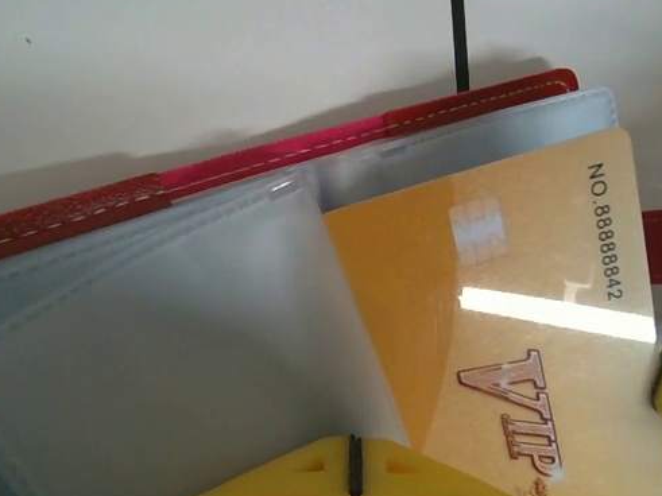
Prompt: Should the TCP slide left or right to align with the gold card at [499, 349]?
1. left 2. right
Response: 2. right

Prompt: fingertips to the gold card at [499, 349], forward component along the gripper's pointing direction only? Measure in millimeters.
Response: 11 millimeters

